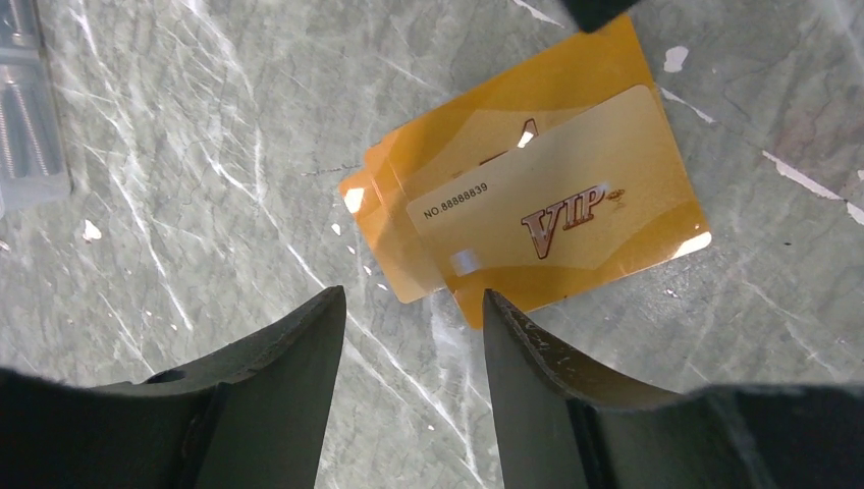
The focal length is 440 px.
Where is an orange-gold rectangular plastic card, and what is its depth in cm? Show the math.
Location: (574, 213)
Edges: (443, 277), (681, 160)
Size in the image = sqrt((681 - 443)^2 + (277 - 160)^2) = 265 px
Actual size ≈ 8.6 cm
Distance from the camera = focal length * actual size / size in the image = 440 * 8.6 / 265 = 14.3 cm
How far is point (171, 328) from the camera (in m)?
0.220
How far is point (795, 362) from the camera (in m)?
0.142
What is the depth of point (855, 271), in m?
0.130
